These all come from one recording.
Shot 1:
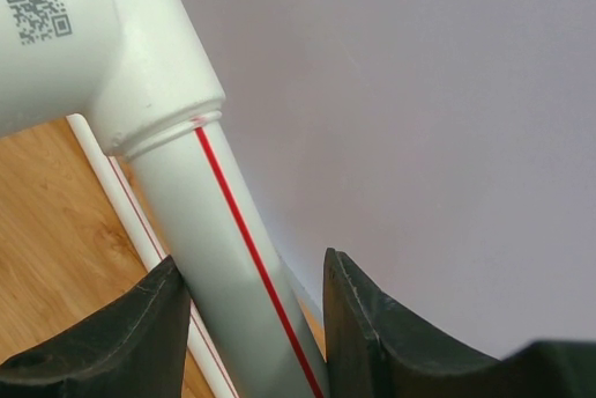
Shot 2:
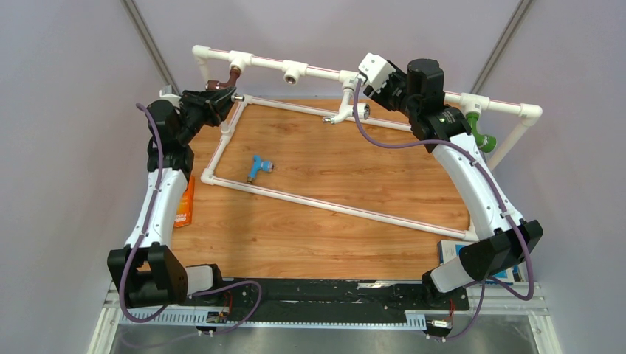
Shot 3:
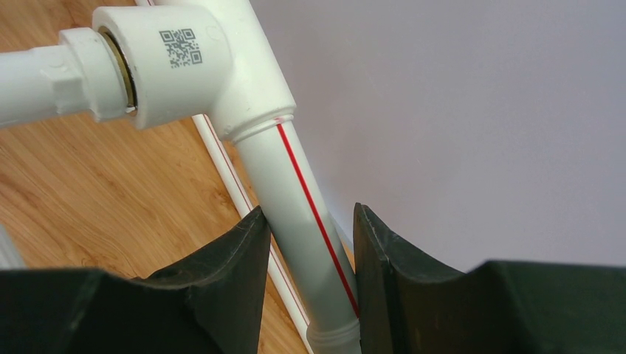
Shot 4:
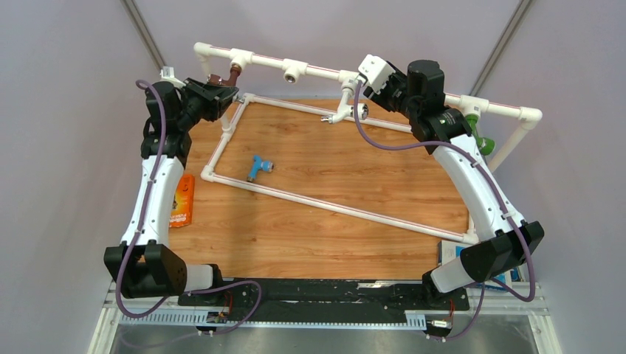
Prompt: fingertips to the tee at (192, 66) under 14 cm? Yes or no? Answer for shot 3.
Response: Yes

